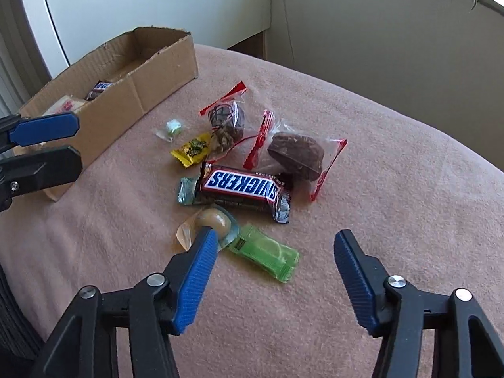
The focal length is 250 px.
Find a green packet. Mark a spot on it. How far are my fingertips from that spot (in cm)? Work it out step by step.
Where the fingertips would meet: pixel (274, 239), depth ≈ 12.9 cm
Green packet: pixel (272, 256), depth ≈ 16.2 cm
Ahead = object depth - fingertip depth = 16.2 - 12.9 = 3.3 cm
Right of the fingertips ≈ -0.1 cm
Down from the fingertips ≈ 2.2 cm
Total distance = √(ahead² + right² + down²) = √(3.3² + (-0.1)² + 2.2²) = 4.0 cm
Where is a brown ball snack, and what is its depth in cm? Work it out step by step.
Pixel: (299, 154)
Edges: (269, 144), (322, 163)
Span in pixels = √((322 - 269)² + (163 - 144)²) = 56 px
Physical span ≈ 4.5 cm
Distance = focal length · physical span / span in pixels = 250 · 4.5 / 56 = 20.1 cm
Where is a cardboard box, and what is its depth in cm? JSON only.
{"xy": [147, 64], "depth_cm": 22.1}
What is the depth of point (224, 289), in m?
0.152
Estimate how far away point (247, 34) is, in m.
0.668
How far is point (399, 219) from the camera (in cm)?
18.2
